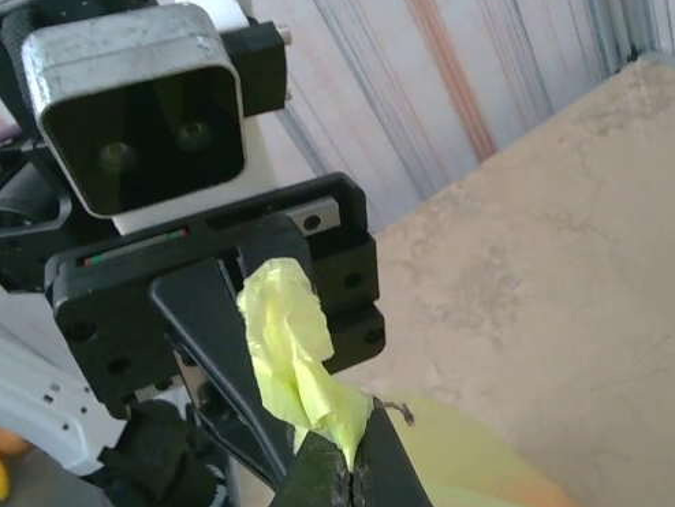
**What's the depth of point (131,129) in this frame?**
13.3 centimetres.

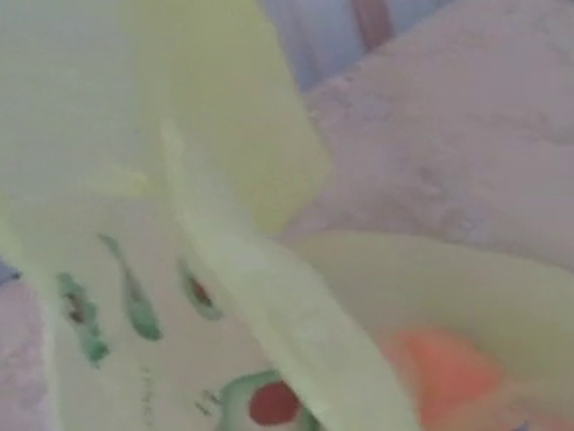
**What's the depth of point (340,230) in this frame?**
52.0 centimetres.

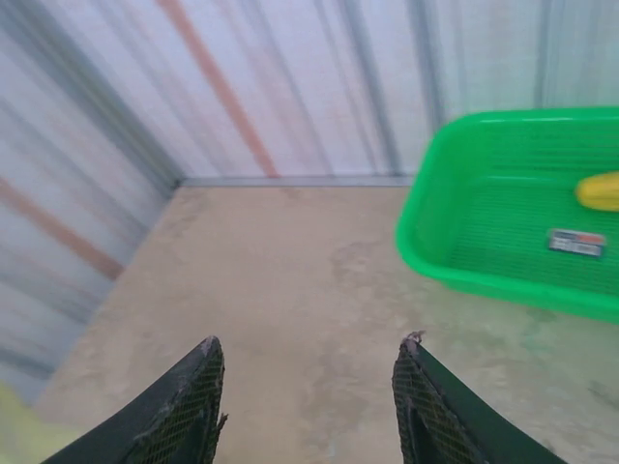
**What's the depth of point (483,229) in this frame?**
51.7 centimetres.

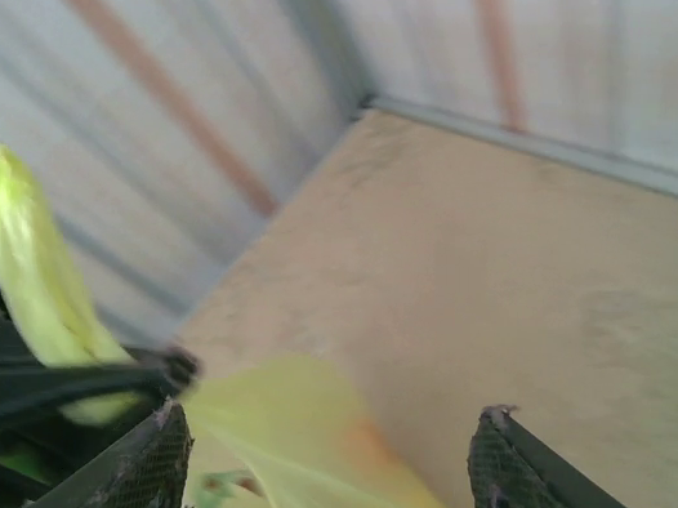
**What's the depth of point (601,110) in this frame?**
57.4 centimetres.

